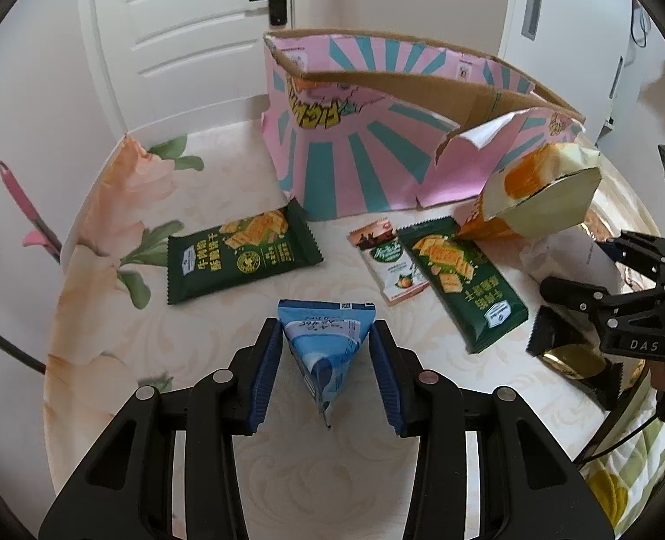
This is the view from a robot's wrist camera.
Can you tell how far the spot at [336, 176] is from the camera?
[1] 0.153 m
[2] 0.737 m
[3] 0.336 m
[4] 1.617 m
[1] 0.153 m
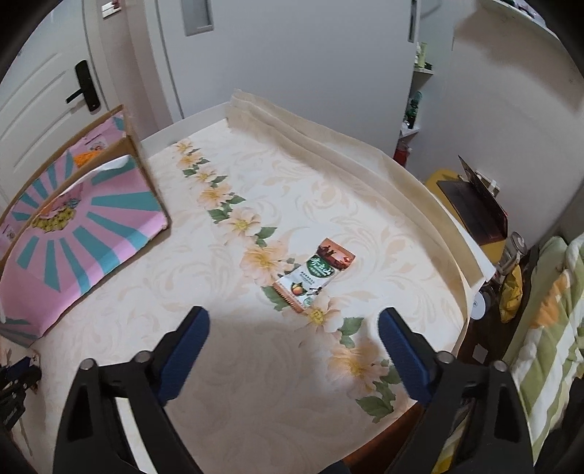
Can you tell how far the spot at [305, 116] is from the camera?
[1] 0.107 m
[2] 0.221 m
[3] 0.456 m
[3] 0.456 m
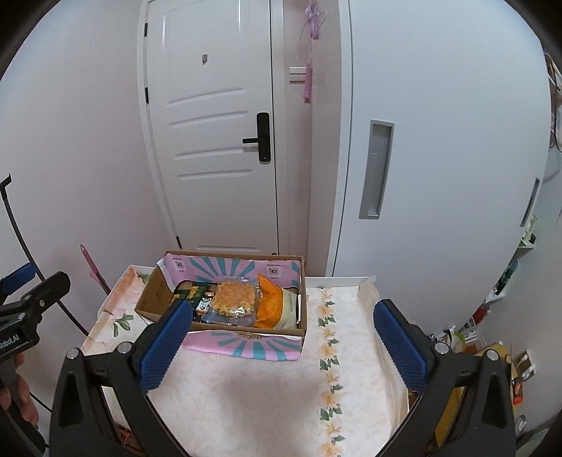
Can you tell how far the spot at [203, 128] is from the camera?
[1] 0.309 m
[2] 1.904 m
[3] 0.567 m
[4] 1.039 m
[4] 1.039 m
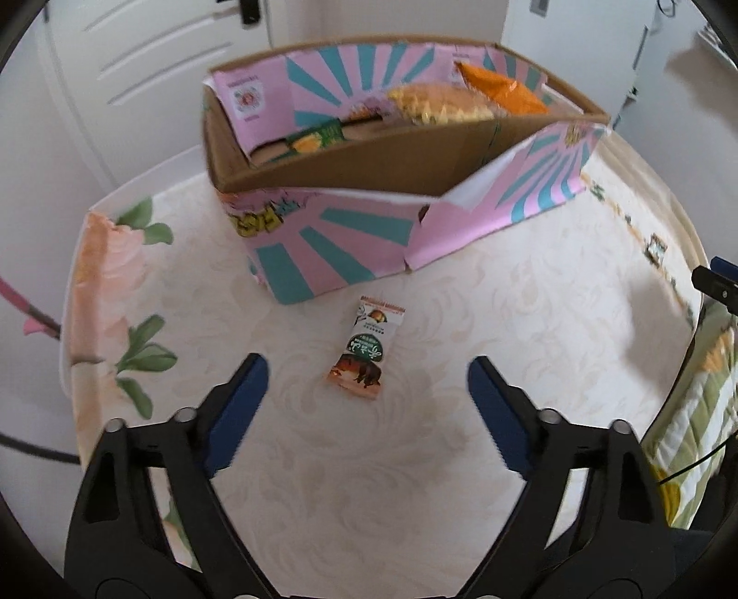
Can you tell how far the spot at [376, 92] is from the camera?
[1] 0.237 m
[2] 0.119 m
[1] 0.237 m
